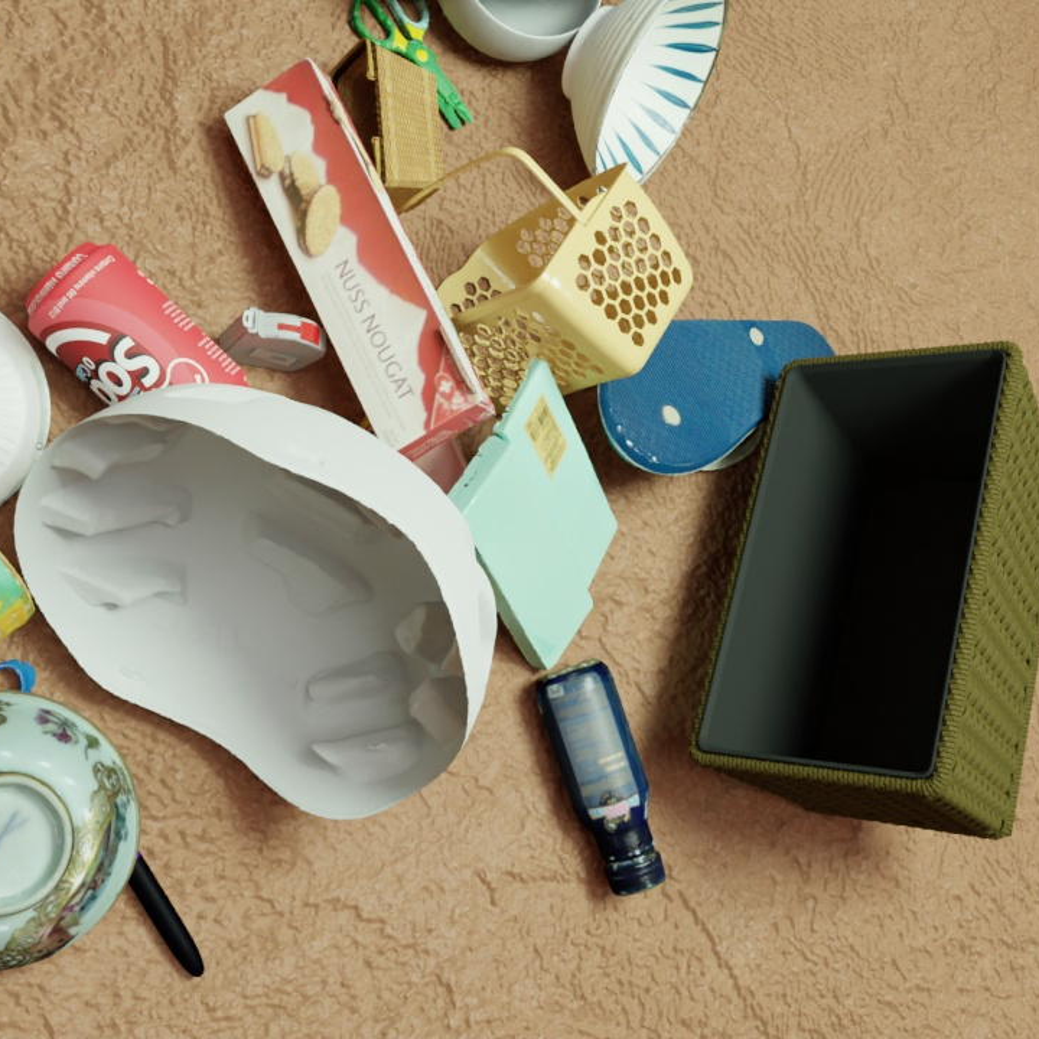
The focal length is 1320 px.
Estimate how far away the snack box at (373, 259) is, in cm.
87.4
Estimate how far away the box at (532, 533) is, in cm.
89.9
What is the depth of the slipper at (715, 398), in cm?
102.6
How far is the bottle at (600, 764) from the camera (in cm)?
91.8
